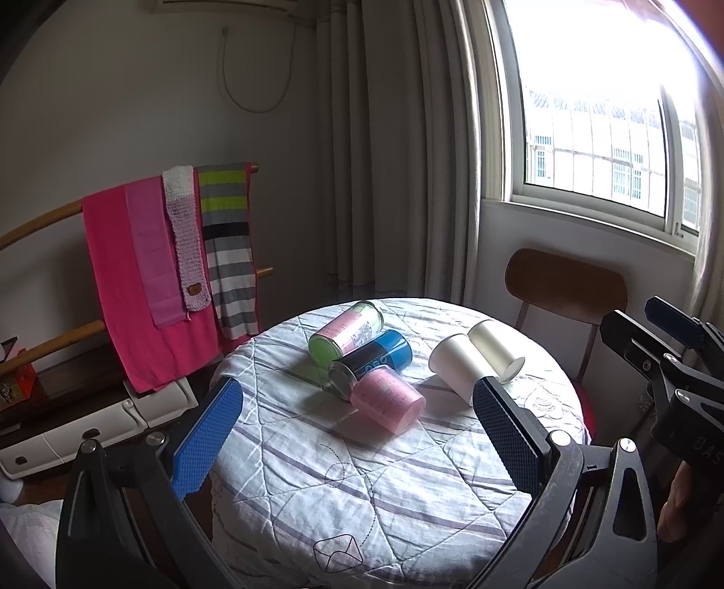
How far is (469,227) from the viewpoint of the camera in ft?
2.900

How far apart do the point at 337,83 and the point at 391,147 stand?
47.7 centimetres

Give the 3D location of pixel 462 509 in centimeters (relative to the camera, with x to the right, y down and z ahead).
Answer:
(10.1, 20.0, 19.3)

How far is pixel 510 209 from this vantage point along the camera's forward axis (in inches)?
33.06

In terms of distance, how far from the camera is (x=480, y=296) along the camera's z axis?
1011mm

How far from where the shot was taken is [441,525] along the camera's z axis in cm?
18.2

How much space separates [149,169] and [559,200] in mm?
1713

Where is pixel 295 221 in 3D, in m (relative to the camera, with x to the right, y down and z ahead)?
(-0.329, -0.423, 1.469)

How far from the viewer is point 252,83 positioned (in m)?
1.070

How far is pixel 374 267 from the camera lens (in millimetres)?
1344

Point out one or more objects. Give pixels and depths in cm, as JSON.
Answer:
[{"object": "pink cup", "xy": [388, 399], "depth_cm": 29.0}, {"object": "blue-and-black cup", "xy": [371, 360], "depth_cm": 34.8}, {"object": "quilted cloth", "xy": [371, 490], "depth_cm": 22.8}, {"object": "wooden chair", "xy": [566, 281], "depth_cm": 68.1}, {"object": "pink-and-green cup", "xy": [346, 333], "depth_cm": 40.9}]

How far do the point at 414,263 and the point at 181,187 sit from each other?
958 mm

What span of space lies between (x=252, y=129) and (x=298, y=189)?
0.431 m

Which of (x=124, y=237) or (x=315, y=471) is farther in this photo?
(x=124, y=237)

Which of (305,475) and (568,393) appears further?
(568,393)

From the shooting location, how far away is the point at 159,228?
80.6 cm

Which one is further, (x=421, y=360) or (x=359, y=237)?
(x=359, y=237)

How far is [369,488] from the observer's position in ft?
0.755
